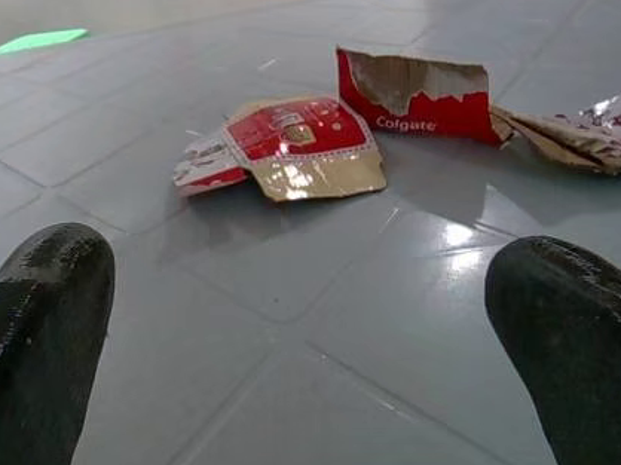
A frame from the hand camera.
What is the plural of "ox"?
Oxen

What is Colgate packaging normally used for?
Holding toothpaste

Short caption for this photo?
Torn cardboard on a shiny tiled floor

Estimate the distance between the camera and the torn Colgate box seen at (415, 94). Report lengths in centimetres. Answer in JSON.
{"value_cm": 36.2}

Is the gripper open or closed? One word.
Open

